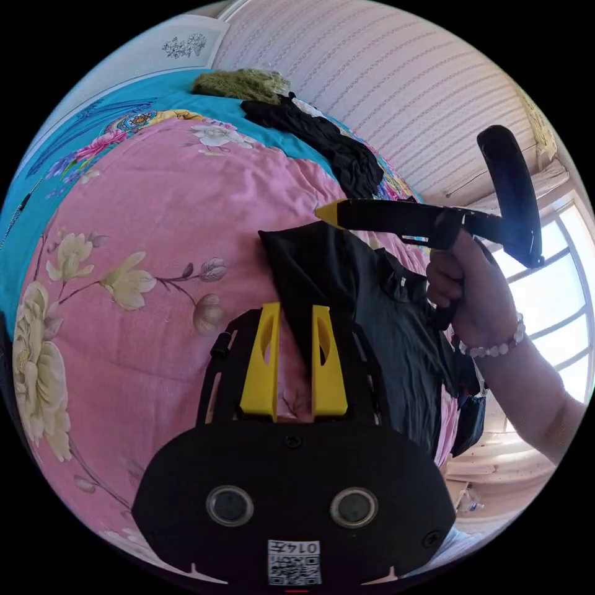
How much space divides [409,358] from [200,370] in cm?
37.8

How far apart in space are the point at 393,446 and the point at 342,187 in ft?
1.633

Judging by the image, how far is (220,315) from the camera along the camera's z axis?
0.152 meters

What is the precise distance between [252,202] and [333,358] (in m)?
0.213

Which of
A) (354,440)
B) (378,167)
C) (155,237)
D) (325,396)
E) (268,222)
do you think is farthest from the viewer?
(378,167)

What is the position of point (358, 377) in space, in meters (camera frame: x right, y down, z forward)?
(0.027, 0.033, 0.072)

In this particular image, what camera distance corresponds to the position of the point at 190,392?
0.120 m

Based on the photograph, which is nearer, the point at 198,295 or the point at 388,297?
the point at 198,295

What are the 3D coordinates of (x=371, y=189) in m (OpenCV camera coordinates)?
(0.263, -0.416, 0.523)

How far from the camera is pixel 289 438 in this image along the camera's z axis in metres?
0.047

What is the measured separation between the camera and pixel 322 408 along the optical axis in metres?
0.061

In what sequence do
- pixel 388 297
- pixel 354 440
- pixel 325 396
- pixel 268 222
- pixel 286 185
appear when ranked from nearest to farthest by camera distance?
pixel 354 440 < pixel 325 396 < pixel 268 222 < pixel 286 185 < pixel 388 297

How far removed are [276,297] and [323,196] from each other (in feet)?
0.785

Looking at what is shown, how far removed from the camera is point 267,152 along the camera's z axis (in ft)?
0.867

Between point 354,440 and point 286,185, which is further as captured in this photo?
point 286,185

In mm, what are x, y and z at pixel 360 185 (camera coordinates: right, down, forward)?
(182, -351, 431)

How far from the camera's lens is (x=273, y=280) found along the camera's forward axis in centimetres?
19.1

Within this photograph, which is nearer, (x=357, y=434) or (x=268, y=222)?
(x=357, y=434)

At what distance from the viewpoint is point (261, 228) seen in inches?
7.89

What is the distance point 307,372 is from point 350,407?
0.120 meters

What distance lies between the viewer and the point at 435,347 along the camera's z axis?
39.5 centimetres

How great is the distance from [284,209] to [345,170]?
340 mm

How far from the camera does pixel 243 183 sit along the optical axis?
0.655 feet
